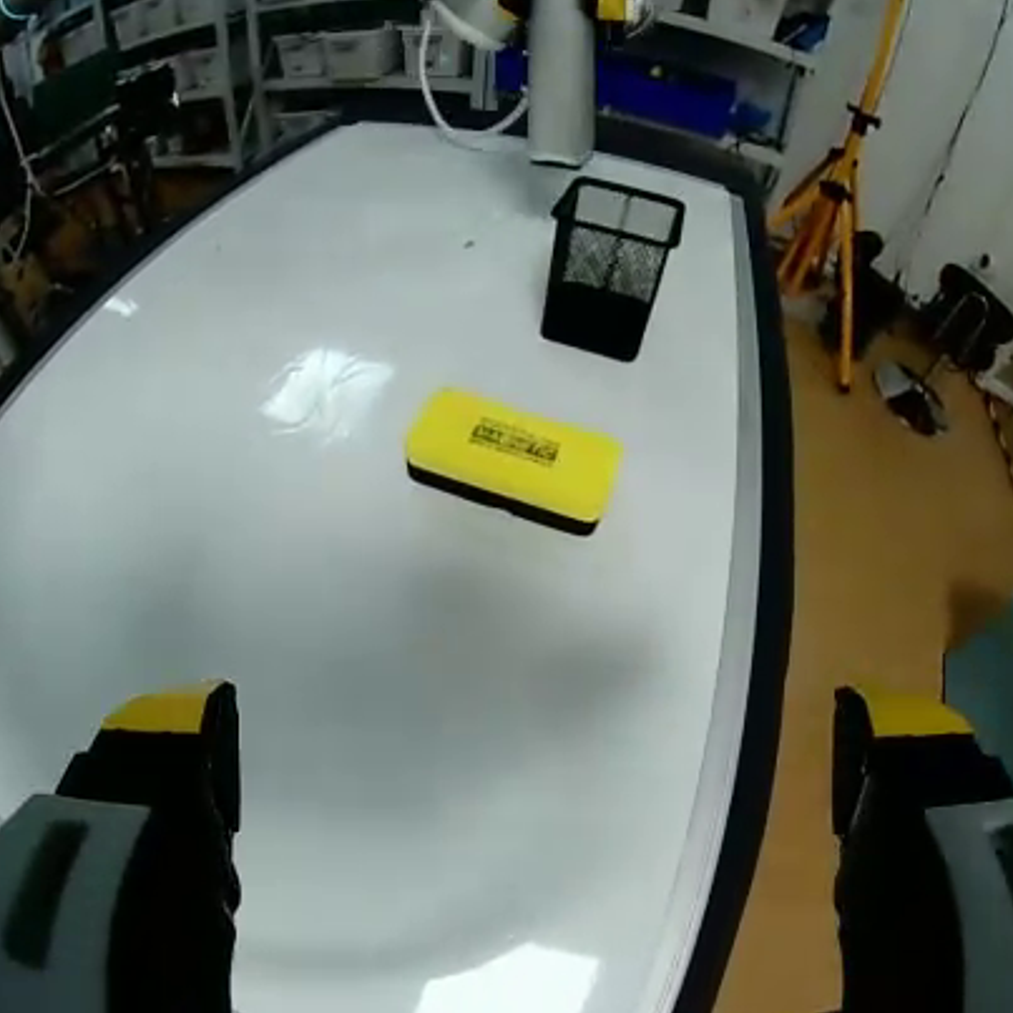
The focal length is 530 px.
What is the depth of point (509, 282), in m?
0.409
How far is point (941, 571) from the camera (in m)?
1.202
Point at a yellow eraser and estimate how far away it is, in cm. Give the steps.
Position in the image: (481, 451)
Edges: (414, 426), (609, 491)
Size in the image = √((609 - 414)² + (491 - 426)²) = 206 px
Actual size ≈ 10.8 cm
Depth = focal length × actual size / size in the image = 530 × 10.8 / 206 = 27.8 cm
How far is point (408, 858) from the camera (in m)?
0.171
